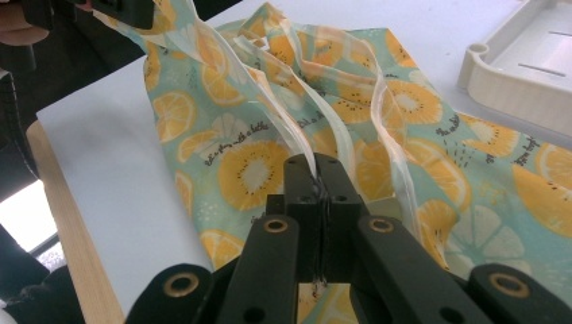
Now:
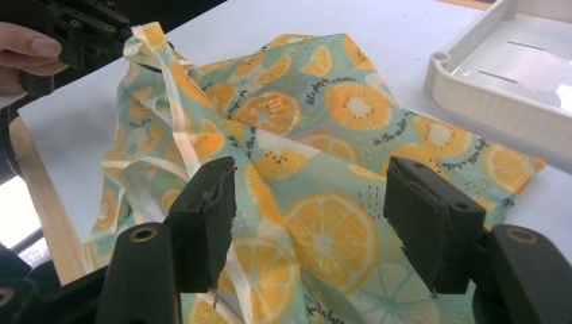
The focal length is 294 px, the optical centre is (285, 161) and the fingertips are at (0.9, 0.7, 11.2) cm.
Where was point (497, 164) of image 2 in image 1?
[551, 165]
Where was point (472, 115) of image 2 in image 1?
[516, 112]
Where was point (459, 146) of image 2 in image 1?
[504, 146]
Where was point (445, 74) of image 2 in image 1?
[486, 68]
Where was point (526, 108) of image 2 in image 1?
out of view
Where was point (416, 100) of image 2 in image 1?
[450, 97]
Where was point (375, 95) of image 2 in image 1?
[422, 91]
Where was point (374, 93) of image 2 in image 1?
[420, 90]
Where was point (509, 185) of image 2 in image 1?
[568, 189]
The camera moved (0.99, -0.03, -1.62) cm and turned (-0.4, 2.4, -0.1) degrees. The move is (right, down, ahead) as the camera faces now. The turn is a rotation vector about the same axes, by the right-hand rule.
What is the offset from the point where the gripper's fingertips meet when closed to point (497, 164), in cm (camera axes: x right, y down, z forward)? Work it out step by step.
Match in image 1: (551, 165)
Lens distortion: small
Corrected for the turn = (551, 165) rotated by (0.4, -2.4, 0.1) degrees = (529, 163)
Parallax in x = 529 − 497 = 32 px
Pixels from centre = 529 − 285 = 244 px
Depth = (focal length × move right − pixels from centre × move ahead) / parallax = (294 × 0.99 − 244 × (-1.62)) / 32 = (291.06 − (-395.28)) / 32 = 686.34 / 32 = 21.4 cm
Right of the camera ≈ 15.6 cm
Down from the camera ≈ 0.2 cm
Offset = (right, down, depth) − fingertips = (15.6, 0.2, 21.4) − (0.9, 0.7, 11.2) = (14.7, -0.5, 10.2) cm
Would the fingertips close on that exact spot? no
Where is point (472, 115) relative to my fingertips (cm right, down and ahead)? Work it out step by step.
Match in image 1: (516, 112)
Lens distortion: small
Corrected for the turn = (516, 112) rotated by (0.4, -2.4, 0.1) degrees = (497, 112)
Parallax in x = 497 − 472 = 25 px
Pixels from centre = 497 − 285 = 212 px
Depth = (focal length × move right − pixels from centre × move ahead) / parallax = (294 × 0.99 − 212 × (-1.62)) / 25 = (291.06 − (-343.44)) / 25 = 634.5 / 25 = 25.4 cm
Right of the camera = (x − centre x) × depth / focal length = (472 − 285) × 25.4 / 294 = 16.2 cm
Down from the camera = (y − centre y) × depth / focal length = (115 − 161) × 25.4 / 294 = -4.0 cm
Offset = (right, down, depth) − fingertips = (16.2, -4.0, 25.4) − (0.9, 0.7, 11.2) = (15.3, -4.7, 14.2) cm
Would the fingertips close on that exact spot? no
